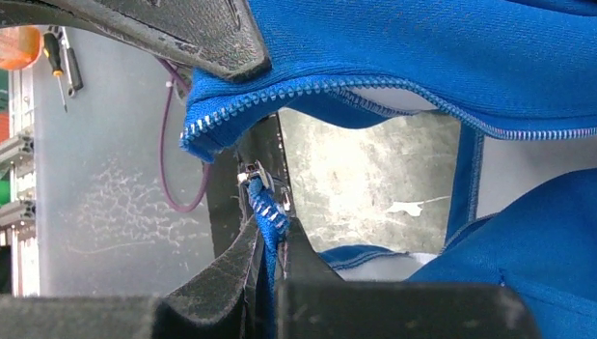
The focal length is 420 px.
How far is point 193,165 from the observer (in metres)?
0.551

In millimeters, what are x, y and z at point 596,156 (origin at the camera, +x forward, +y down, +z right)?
(343, -10, 245)

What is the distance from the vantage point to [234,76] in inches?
4.62

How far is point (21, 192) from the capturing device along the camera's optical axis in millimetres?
752

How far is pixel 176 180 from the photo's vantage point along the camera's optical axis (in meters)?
0.562

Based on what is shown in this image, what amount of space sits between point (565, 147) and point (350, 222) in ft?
0.676

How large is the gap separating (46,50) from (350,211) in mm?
623

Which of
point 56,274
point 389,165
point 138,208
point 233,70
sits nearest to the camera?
point 233,70

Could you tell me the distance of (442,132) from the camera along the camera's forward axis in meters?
0.406

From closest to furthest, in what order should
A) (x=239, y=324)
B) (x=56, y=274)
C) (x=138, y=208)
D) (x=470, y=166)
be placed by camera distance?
(x=239, y=324) < (x=470, y=166) < (x=138, y=208) < (x=56, y=274)

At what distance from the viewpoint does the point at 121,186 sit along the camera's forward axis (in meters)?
0.618

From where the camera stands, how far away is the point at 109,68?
2.191 feet

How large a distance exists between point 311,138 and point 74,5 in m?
0.367

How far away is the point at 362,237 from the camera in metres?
0.431

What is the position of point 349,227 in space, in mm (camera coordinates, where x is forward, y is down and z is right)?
(439, 61, 53)

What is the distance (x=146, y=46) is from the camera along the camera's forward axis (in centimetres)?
12.2

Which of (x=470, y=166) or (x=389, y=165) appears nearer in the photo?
(x=470, y=166)

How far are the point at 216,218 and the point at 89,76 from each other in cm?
36.8

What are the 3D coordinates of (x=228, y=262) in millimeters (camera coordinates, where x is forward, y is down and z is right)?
(97, 22, -16)

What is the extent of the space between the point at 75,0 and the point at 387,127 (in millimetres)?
353

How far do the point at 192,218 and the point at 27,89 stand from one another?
19.52 inches

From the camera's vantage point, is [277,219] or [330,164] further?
[330,164]

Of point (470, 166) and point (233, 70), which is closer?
point (233, 70)
